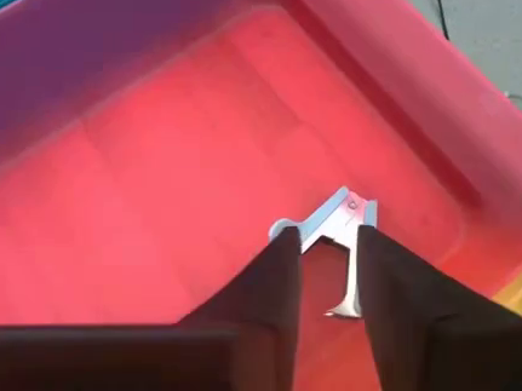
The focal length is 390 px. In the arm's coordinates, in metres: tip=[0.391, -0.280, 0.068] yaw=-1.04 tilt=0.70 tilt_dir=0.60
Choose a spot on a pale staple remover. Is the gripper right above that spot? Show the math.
Pale staple remover: at (340, 228)
Spot straight below the gripper: (326, 269)
Error right in the image ≈ 0.007 m
Error up in the image ≈ 0.016 m
Image right, in the arm's axes = (cos(yaw), sin(yaw)) = (cos(-1.04), sin(-1.04)) = (0.506, -0.862)
Image up, in the arm's axes = (-sin(yaw), cos(yaw)) = (0.862, 0.506)
Move = error right × image right + error up × image up = 0.007 × (0.506, -0.862) + 0.016 × (0.862, 0.506) = (0.017, 0.002) m
Goal = tip + move = (0.391, -0.280) + (0.017, 0.002) = (0.408, -0.278) m
Length of the move = √(0.017² + 0.002²) = 0.017 m
Lined up (within 0.02 m)? 0.017 < 0.02, so yes
